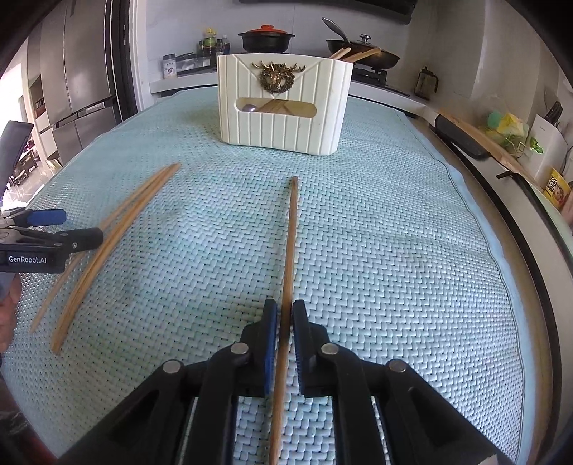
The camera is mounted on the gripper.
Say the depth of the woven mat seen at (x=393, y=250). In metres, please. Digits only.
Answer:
0.162
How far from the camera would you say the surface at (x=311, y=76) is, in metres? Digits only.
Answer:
0.175
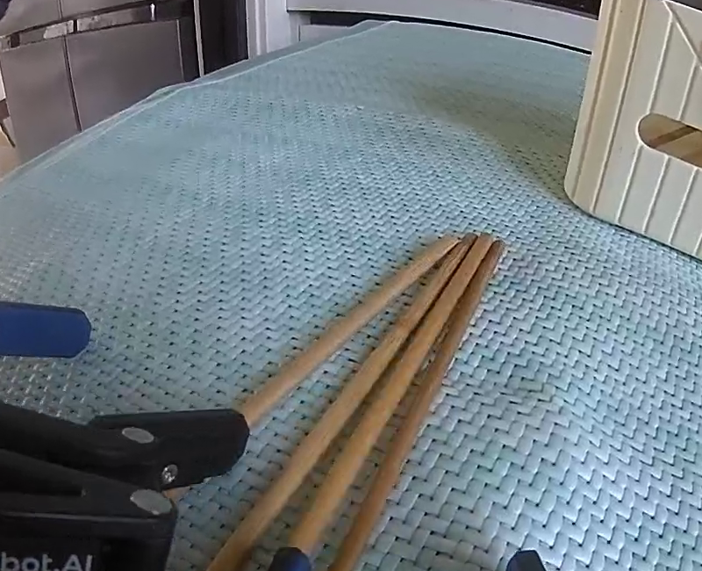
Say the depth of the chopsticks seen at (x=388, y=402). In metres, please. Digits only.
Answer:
0.159
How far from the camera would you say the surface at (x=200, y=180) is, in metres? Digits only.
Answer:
0.299
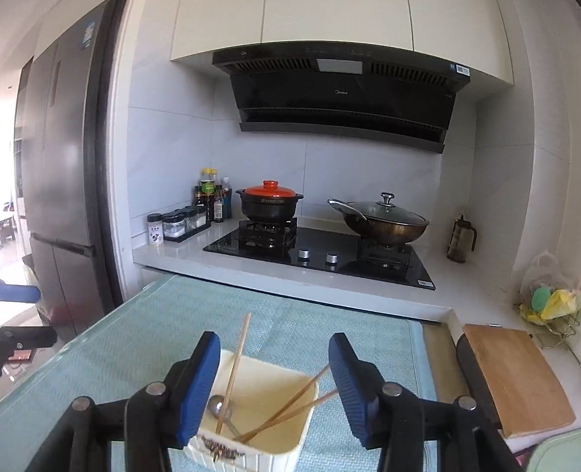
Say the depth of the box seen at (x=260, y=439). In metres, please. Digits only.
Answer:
0.291
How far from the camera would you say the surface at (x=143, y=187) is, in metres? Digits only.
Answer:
0.827
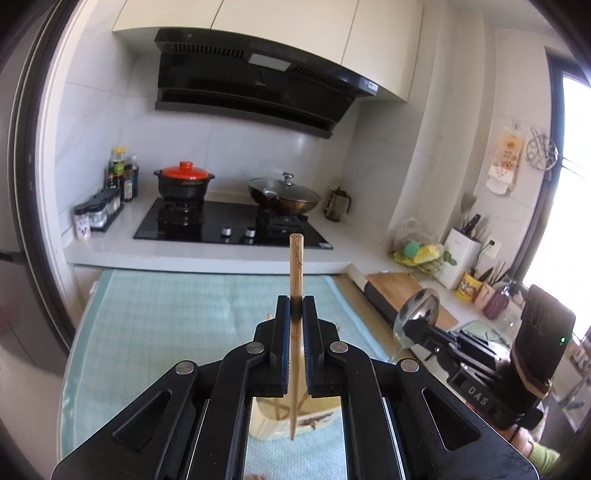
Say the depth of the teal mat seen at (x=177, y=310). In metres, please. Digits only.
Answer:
0.493
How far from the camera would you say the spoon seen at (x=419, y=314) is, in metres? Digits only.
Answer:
0.176
